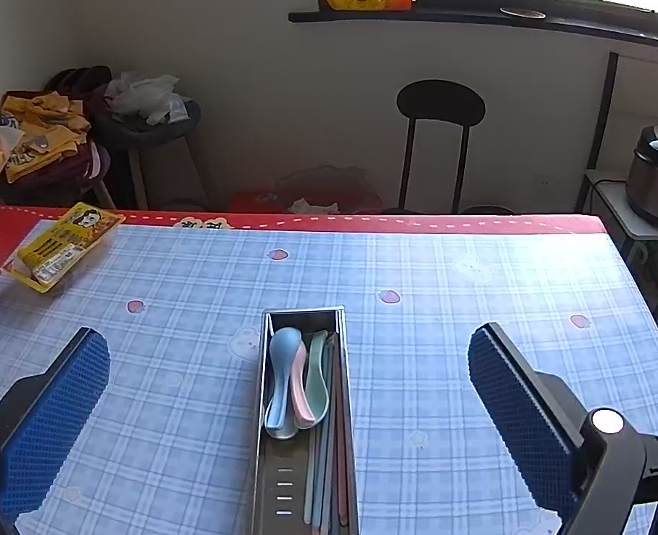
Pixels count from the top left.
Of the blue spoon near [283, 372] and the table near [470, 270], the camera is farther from the table.
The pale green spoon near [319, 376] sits 48 cm from the camera.
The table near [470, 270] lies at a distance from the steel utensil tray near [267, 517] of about 43 cm.
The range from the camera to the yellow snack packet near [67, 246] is 62 cm.
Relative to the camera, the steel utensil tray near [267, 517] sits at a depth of 38 cm.
